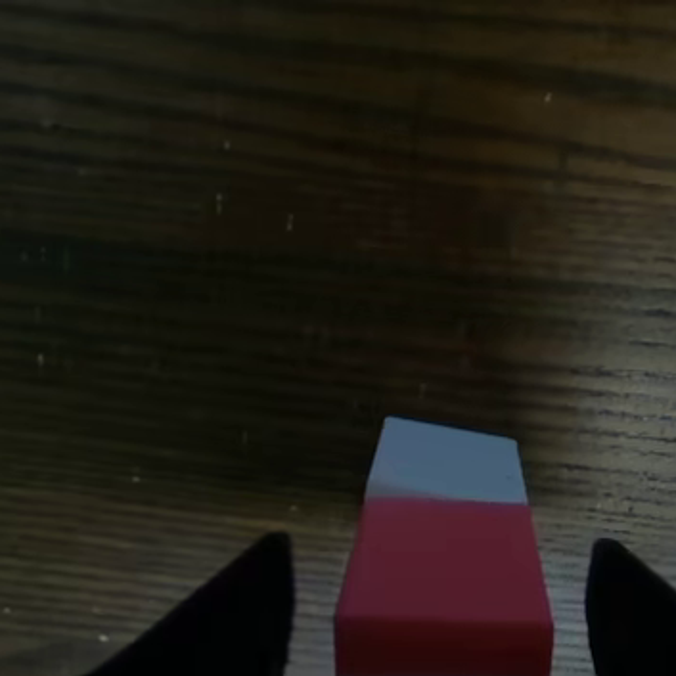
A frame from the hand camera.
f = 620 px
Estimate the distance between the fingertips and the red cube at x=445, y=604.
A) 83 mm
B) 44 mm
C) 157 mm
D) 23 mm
D) 23 mm
